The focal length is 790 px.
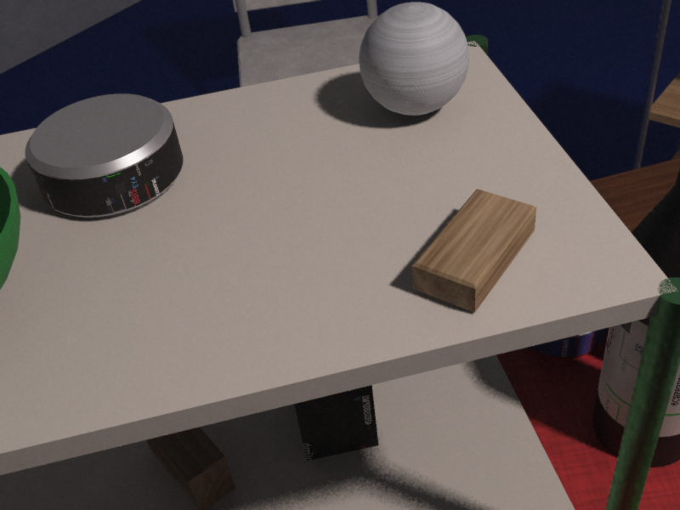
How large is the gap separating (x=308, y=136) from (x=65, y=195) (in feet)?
0.485

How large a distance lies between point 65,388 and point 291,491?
29.4cm

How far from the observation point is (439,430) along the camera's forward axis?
636 millimetres

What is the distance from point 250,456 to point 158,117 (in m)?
0.302

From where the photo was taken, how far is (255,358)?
1.170 feet

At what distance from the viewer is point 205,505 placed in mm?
598

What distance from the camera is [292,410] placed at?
2.184 feet

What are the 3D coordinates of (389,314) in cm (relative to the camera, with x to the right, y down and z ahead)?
(2.3, 2.8, 36.9)

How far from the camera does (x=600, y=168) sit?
2.449 meters

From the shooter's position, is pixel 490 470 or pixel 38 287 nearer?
pixel 38 287

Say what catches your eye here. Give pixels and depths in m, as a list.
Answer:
- can (104, 155): 0.430 m
- ball (414, 59): 0.448 m
- block (474, 249): 0.370 m

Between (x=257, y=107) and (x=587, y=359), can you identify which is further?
(x=587, y=359)

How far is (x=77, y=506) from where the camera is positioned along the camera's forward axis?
0.616m

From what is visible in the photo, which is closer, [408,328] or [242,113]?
[408,328]

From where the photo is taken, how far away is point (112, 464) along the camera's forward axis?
642mm

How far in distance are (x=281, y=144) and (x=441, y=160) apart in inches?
3.93

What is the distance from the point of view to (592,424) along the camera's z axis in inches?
25.28

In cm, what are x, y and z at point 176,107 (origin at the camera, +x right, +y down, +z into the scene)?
(-11.0, -9.9, 53.2)
